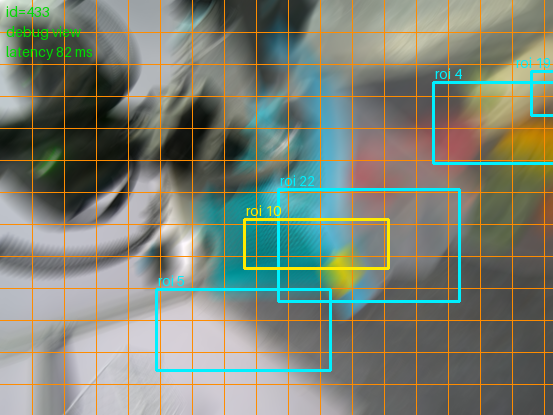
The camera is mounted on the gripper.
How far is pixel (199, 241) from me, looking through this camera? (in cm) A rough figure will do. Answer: 20 cm.
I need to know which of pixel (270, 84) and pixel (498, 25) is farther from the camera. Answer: Pixel (498, 25).
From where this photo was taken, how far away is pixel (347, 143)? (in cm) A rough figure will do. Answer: 8 cm.
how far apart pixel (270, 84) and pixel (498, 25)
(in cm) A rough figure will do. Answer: 32 cm.
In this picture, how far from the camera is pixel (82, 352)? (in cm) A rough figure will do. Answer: 57 cm.
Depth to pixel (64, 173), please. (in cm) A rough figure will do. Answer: 18 cm.
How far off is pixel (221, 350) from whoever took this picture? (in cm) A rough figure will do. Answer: 58 cm.
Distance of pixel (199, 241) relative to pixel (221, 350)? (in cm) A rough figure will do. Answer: 50 cm.
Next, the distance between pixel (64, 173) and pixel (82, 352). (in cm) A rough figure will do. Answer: 62 cm.
